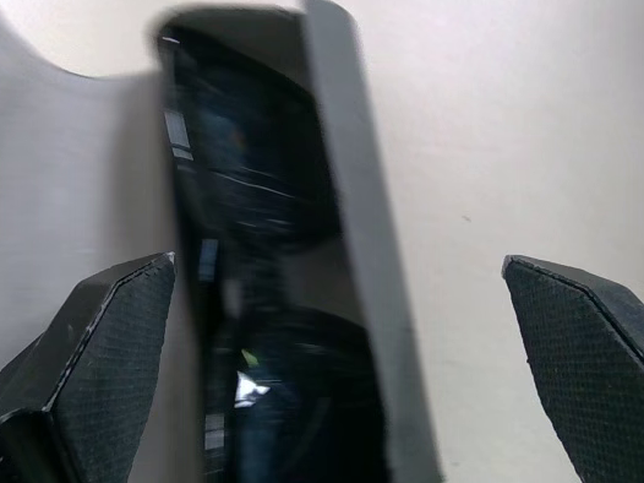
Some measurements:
Question: I want the depth gap: how far behind the point at (411, 180) is the point at (525, 14)? Measure in cm. Digits only.
Answer: 2.8

Question: Distance of the point at (573, 406) from the lens? Measure in cm. Digits only.
Answer: 8.0

Question: Is distance camera to the point at (97, 369) smaller than 3 cm?
Answer: no

